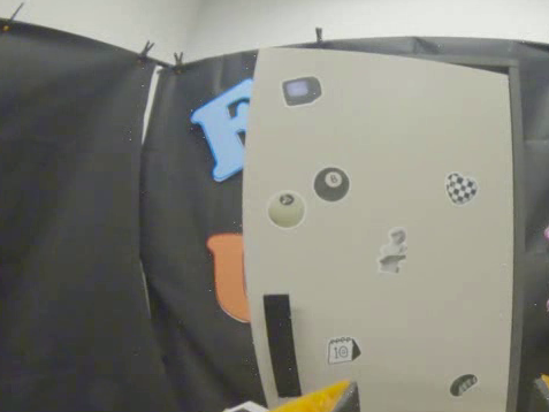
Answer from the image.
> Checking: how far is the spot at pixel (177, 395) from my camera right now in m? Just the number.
1.191
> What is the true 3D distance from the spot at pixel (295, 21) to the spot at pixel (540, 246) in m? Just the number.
1.295
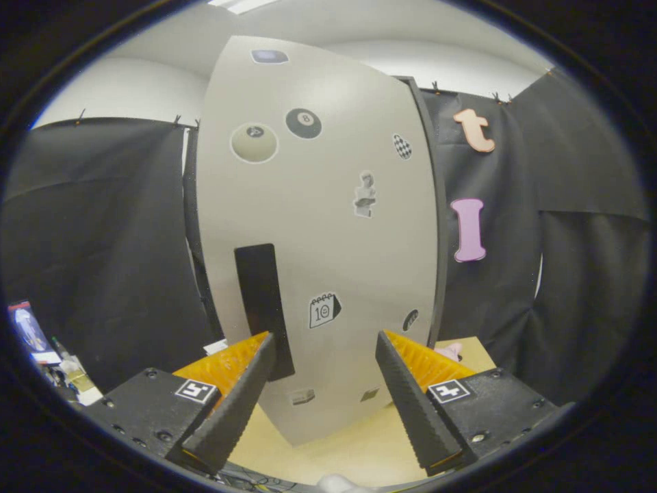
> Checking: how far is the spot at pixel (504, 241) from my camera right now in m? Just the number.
0.833
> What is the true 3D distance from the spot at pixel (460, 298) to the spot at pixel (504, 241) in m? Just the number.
0.391
